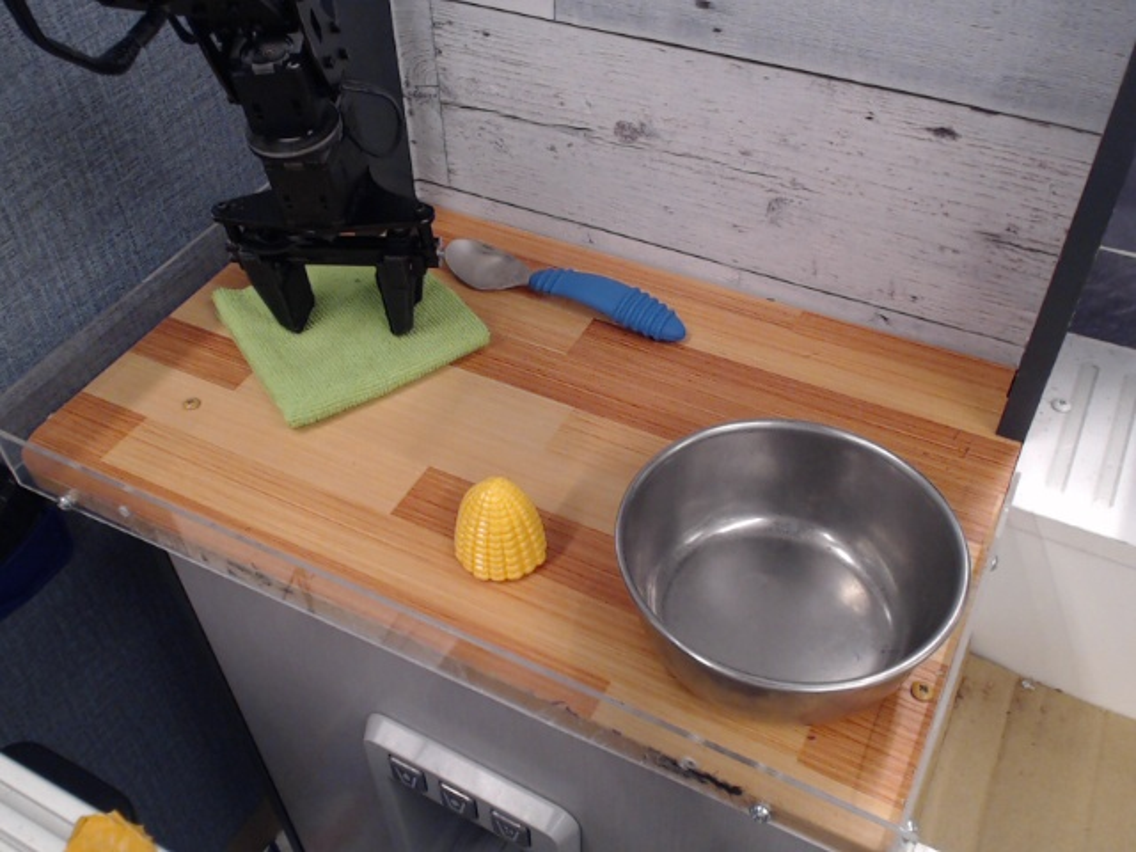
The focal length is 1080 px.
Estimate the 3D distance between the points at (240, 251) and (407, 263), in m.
0.08
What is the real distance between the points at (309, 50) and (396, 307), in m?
0.12
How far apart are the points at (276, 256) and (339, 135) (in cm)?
6.9
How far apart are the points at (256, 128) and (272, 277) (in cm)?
8.2
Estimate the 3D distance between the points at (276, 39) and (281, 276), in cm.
11.5
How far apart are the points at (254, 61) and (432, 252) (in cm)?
11.1
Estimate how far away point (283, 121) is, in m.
0.44
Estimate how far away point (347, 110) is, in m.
0.47
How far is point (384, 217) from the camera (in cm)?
47.8
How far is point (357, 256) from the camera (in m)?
0.50
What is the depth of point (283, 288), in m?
0.51
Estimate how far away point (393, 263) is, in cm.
48.4
